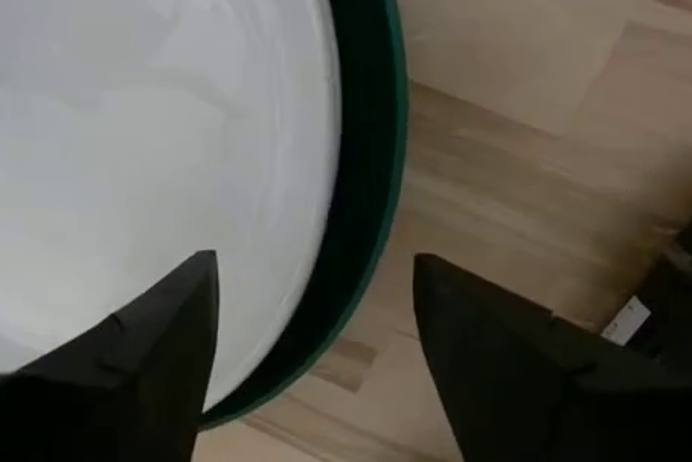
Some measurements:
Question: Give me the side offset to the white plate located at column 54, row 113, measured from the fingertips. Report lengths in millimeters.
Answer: 101mm to the left.

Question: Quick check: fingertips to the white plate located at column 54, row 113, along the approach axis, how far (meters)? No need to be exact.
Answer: 0.10m.

